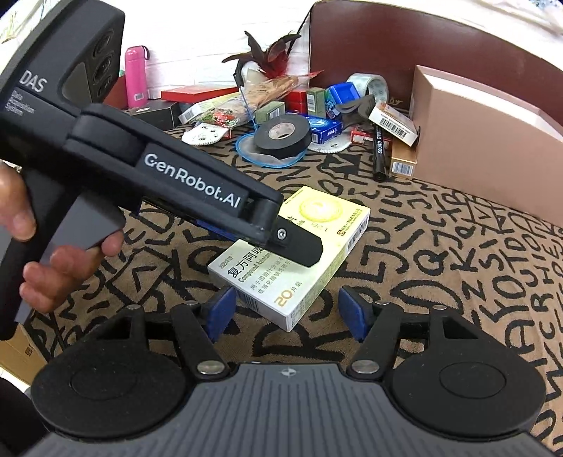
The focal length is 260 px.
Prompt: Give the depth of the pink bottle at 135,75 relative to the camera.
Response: The pink bottle at 135,75 sits about 55.6 cm away.

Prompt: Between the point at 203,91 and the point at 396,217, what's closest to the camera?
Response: The point at 396,217 sits closer.

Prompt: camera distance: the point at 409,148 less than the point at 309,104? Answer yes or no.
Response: Yes

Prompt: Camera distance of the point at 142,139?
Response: Approximately 7.2 cm.

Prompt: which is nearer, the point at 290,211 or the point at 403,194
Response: Going with the point at 290,211.

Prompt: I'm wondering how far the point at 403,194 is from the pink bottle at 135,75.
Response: It comes to 74.8 cm.

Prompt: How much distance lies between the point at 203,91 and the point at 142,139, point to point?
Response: It's about 42.1 cm.

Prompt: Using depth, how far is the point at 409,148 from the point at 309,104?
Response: It comes to 18.5 cm.

